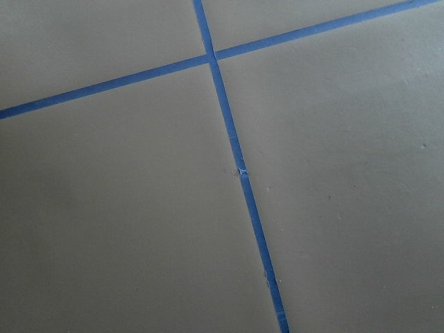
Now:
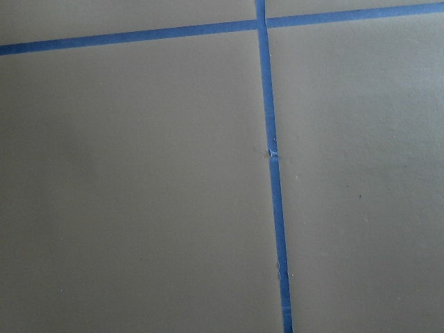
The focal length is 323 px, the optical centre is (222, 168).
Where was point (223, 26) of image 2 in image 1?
[177, 65]
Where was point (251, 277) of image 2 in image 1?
[242, 289]
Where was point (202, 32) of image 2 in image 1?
[159, 73]
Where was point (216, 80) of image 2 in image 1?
[179, 114]
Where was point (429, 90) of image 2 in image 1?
[374, 90]
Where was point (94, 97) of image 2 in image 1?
[71, 148]
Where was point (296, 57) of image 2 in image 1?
[248, 81]
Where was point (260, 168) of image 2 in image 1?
[233, 187]
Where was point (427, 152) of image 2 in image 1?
[383, 147]
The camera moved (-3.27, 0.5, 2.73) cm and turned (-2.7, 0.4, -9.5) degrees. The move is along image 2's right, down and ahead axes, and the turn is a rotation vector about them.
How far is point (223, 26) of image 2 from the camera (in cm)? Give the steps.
In image 1: (177, 65)
Lens distortion: small
Without the rotation = (177, 65) rotated by (2.7, -0.4, 9.5) degrees = (193, 42)
Disparity in x = 193 − 223 = -30 px
Pixels from centre = 193 − 222 = -29 px
Depth = (focal length × move right − pixels from centre × move ahead) / disparity = (323 × (-3.27) − (-29) × 2.73) / (-30) = (-1056.21 − (-79.17)) / (-30) = -977.04 / (-30) = 32.6 cm
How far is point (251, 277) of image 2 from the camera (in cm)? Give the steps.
In image 1: (242, 289)
Lens distortion: small
Without the rotation = (242, 289) rotated by (2.7, -0.4, 9.5) degrees = (221, 273)
Disparity in x = 221 − 251 = -30 px
Pixels from centre = 221 − 222 = -1 px
Depth = (focal length × move right − pixels from centre × move ahead) / disparity = (323 × (-3.27) − (-1) × 2.73) / (-30) = (-1056.21 − (-2.73)) / (-30) = -1053.48 / (-30) = 35.1 cm
